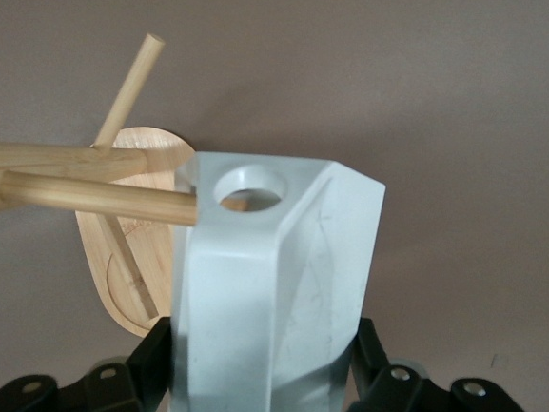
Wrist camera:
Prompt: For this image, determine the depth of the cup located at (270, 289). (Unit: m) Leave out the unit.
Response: 0.098

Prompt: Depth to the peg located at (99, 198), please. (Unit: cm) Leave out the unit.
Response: 11.2

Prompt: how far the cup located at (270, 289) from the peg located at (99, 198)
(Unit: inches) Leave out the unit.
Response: 2.3

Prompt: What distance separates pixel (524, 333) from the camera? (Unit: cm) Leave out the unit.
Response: 46.8

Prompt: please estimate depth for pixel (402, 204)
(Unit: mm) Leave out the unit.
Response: 417

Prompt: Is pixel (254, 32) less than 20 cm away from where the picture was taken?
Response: No.

